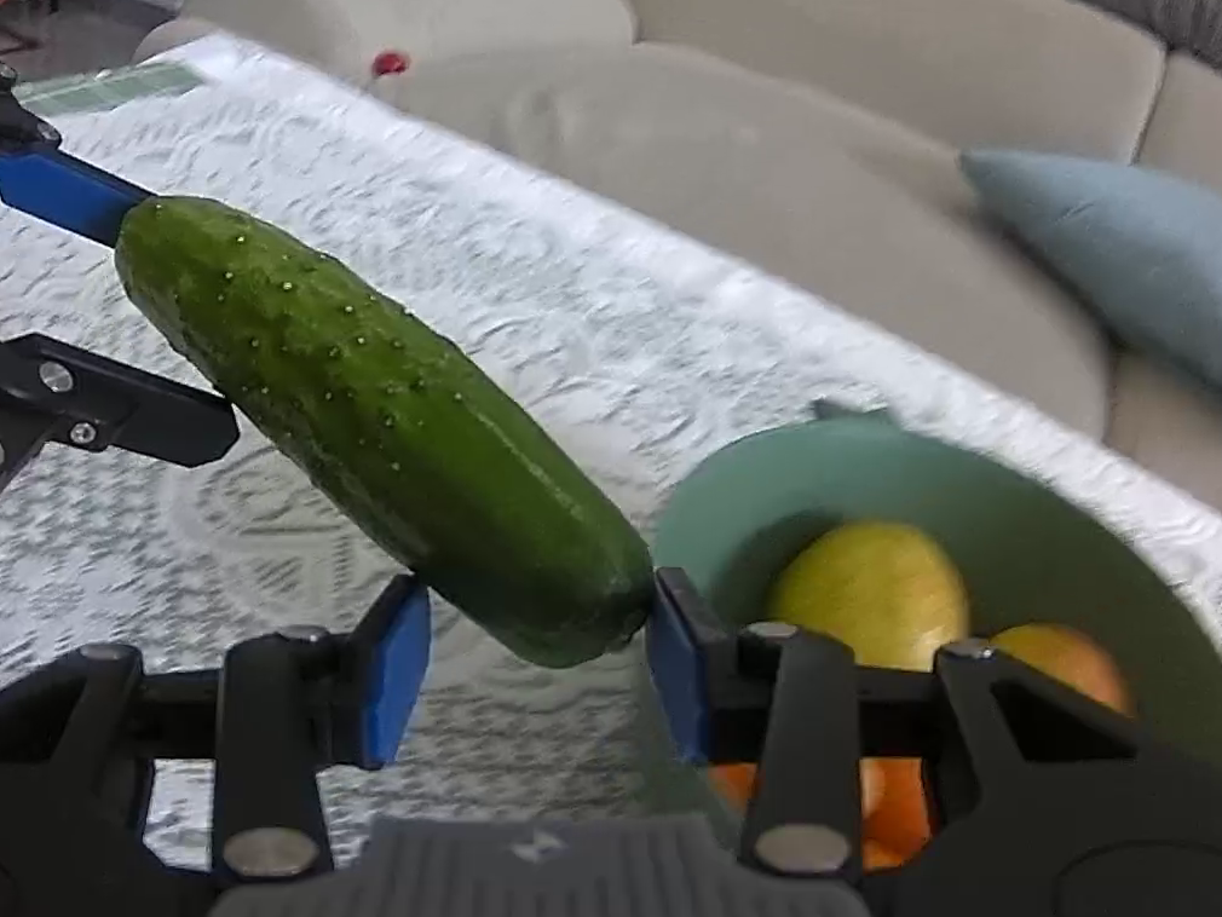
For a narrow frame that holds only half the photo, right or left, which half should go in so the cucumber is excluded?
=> Right.
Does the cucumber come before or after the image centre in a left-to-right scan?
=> Before.
